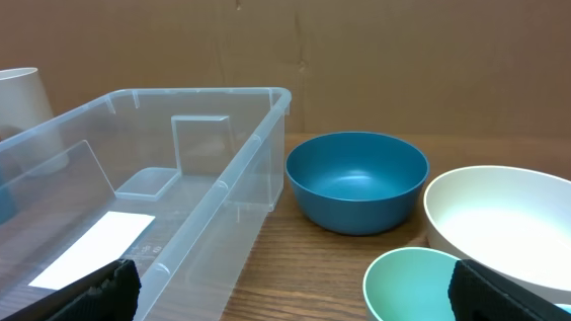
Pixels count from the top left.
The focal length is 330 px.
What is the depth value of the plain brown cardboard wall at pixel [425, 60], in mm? Approx. 545 mm
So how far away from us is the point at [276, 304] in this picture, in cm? Approx. 30.3 cm
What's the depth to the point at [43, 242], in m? Approx. 0.377 m
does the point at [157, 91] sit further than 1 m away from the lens No
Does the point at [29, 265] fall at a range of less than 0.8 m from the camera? Yes
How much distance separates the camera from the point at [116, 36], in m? Approx. 0.622 m
